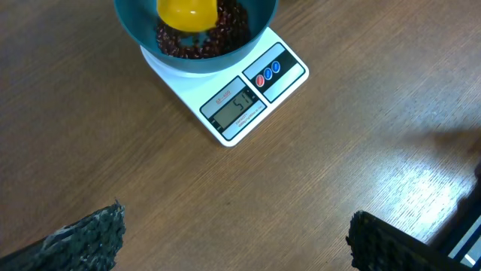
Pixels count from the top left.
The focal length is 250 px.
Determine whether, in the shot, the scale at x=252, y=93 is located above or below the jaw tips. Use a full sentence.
The scale at x=252, y=93 appears above the jaw tips in the shot.
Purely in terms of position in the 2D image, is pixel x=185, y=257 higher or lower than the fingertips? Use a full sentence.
In the 2D image, pixel x=185, y=257 appears lower than the fingertips.
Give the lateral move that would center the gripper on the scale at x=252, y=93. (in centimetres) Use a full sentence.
The left-right offset of the scale with respect to the end effector is 1.5 cm to the right.
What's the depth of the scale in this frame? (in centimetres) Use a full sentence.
The scale has a depth from the camera of 31.5 cm.
